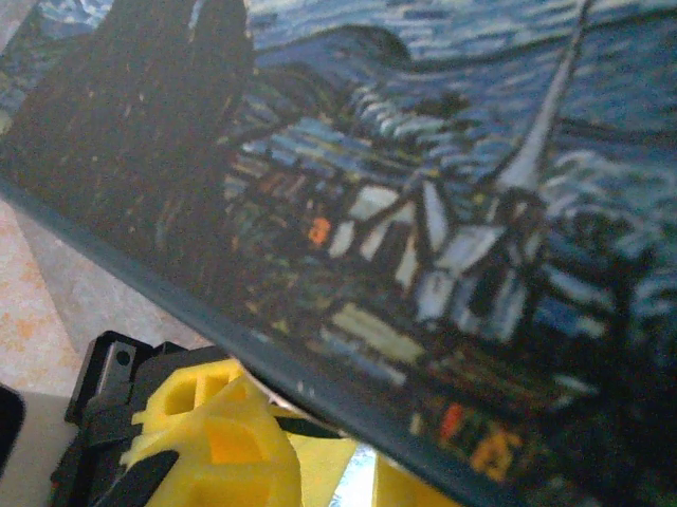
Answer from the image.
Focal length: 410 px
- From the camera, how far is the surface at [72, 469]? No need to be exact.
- 12 centimetres.
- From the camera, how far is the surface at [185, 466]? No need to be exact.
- 6 centimetres.
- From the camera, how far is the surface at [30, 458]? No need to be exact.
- 13 centimetres.
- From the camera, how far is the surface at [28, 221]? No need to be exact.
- 49 centimetres.
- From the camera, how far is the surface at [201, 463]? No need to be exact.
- 6 centimetres.
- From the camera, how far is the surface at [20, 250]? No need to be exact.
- 59 centimetres.
